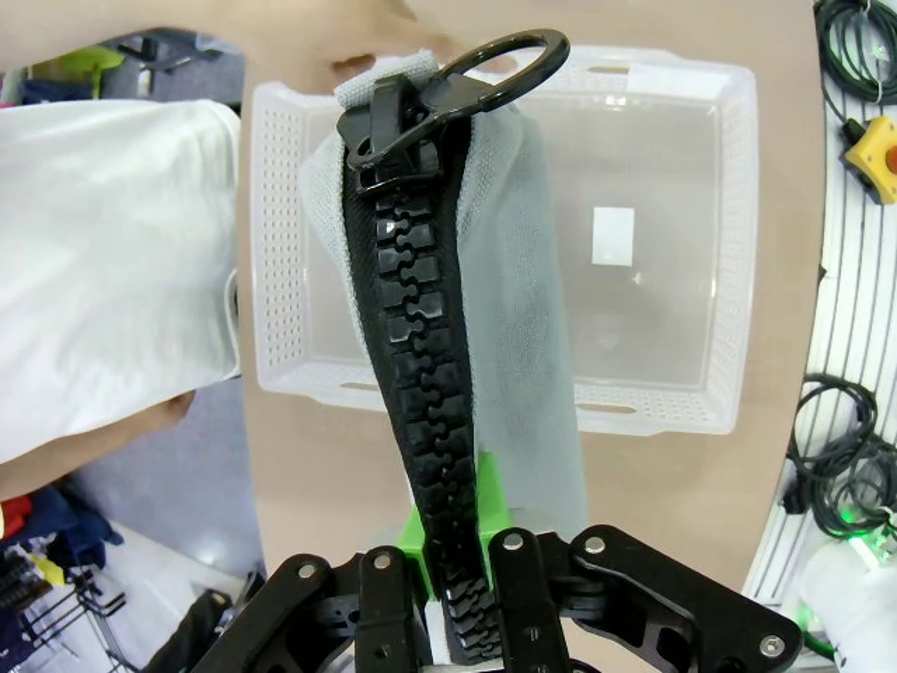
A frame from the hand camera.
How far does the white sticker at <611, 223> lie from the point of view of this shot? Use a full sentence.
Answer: Measured from the camera, the white sticker at <611, 223> is 0.421 meters away.
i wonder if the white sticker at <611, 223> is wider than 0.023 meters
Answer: Yes
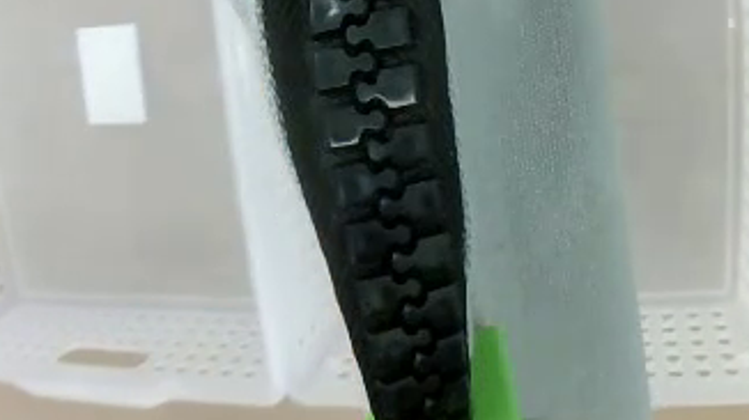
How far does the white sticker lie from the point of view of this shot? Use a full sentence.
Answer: Measured from the camera, the white sticker is 0.406 meters away.
